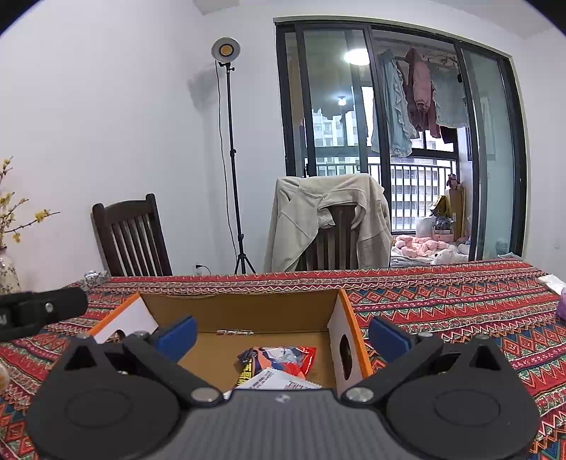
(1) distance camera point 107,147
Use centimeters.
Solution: Around 78.6 centimeters
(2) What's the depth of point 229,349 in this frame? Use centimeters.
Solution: Around 35.2 centimeters
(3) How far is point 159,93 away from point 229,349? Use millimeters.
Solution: Around 1391 millimeters
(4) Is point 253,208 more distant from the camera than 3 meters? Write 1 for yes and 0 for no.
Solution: 0
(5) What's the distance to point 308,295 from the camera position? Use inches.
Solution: Around 14.4 inches
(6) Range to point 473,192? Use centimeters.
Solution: Around 181.6 centimeters
